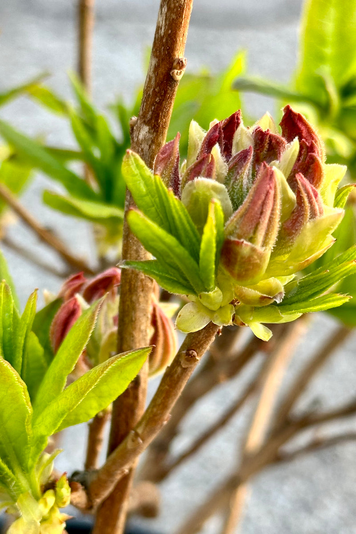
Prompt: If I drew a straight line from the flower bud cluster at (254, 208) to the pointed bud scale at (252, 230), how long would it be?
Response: 0.3 centimeters

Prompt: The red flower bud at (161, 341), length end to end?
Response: 1.2 centimeters

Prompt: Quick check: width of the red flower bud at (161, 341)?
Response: 0.5 centimeters

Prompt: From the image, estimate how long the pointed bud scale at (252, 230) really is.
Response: 1.6 centimeters

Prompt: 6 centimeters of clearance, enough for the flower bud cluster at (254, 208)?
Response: Yes

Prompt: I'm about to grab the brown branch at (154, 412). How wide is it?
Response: 0.4 centimeters

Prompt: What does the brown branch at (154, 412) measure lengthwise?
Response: 3.4 centimeters

